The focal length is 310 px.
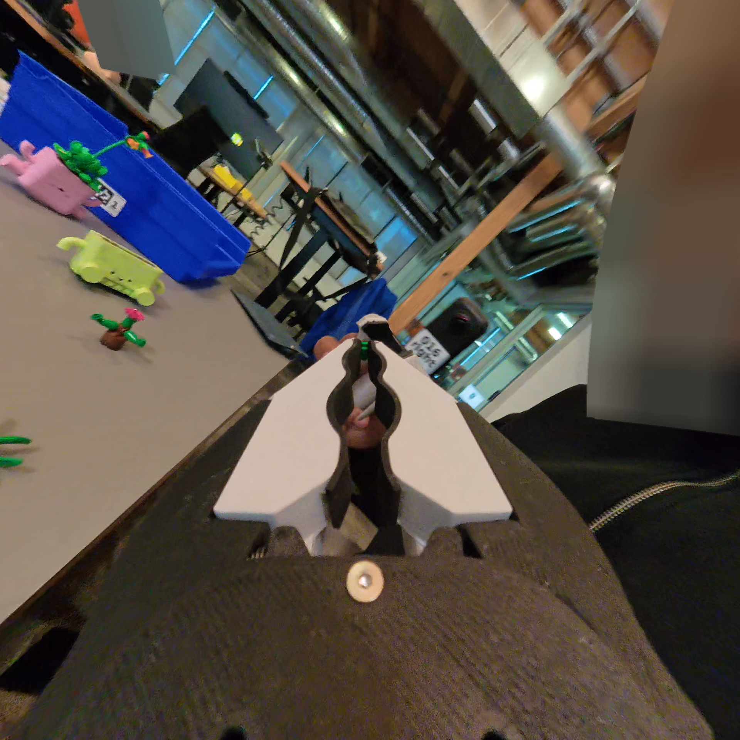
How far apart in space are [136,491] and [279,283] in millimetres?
1689

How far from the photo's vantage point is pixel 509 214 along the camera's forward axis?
9.149 ft

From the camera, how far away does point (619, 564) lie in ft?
0.635

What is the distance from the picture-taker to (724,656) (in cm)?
14.0

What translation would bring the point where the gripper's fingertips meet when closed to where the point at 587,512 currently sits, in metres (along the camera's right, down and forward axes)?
(0.159, 0.118, 0.074)

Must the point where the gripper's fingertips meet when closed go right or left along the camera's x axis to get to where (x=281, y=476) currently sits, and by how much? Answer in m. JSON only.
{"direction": "left", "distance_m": 0.020}

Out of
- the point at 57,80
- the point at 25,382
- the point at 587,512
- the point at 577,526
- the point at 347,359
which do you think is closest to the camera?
the point at 577,526

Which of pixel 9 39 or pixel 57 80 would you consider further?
pixel 9 39

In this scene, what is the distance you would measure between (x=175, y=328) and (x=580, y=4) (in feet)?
11.900

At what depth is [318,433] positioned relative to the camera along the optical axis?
0.273 feet

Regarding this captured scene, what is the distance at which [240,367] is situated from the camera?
42.7cm

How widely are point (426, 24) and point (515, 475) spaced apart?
472.9 centimetres

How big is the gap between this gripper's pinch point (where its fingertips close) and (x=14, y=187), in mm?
470

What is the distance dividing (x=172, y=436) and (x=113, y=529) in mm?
76

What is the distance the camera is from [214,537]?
60mm

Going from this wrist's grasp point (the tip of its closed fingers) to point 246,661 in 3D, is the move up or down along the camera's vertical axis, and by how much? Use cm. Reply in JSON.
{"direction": "down", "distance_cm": 5.4}

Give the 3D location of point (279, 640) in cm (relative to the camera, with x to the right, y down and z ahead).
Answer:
(-1.3, 3.8, 4.4)

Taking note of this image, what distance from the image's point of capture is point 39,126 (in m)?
0.393

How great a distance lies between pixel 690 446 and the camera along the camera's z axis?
0.769 feet

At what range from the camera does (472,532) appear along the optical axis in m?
0.061

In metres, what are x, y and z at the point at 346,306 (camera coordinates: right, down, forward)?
(-0.156, -0.427, 2.076)

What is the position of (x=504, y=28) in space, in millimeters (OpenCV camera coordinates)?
(880, -2240, 2035)

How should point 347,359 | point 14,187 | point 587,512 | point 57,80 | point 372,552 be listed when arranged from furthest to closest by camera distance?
point 57,80 → point 14,187 → point 372,552 → point 587,512 → point 347,359

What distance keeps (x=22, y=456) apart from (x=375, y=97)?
533.1 cm

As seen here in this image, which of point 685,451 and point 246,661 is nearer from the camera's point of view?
point 246,661

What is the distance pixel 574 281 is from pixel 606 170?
1399 mm

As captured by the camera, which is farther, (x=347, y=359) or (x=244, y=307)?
(x=244, y=307)
